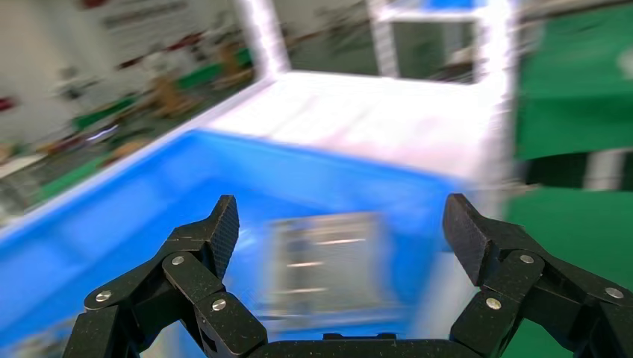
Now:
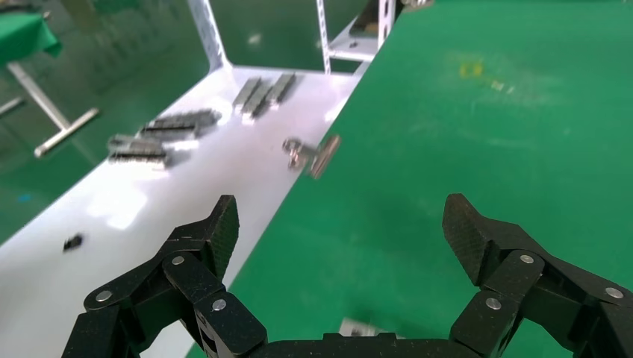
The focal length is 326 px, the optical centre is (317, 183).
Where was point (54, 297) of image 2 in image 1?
out of view
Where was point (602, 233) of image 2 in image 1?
out of view
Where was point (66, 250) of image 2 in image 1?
out of view
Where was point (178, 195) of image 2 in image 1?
out of view
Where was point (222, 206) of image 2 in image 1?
on the gripper
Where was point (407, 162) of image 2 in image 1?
out of view
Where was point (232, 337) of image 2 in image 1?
on the gripper
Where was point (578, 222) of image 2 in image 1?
out of view
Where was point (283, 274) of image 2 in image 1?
out of view
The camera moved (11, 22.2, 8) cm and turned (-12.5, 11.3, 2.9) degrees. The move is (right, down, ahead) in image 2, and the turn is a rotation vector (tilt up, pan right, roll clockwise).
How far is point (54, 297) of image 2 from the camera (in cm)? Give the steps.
In image 1: out of view, so can't triangulate
Depth by eye ≈ 51.8 cm
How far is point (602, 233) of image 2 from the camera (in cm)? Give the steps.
In image 1: out of view, so can't triangulate
Depth by eye ≈ 29.0 cm
